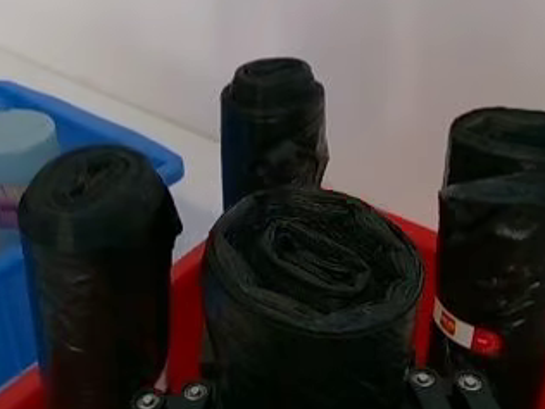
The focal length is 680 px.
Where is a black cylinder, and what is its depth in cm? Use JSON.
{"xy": [97, 211], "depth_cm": 17.2}
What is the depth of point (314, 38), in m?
0.449
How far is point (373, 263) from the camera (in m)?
0.126
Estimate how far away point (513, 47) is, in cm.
37.0
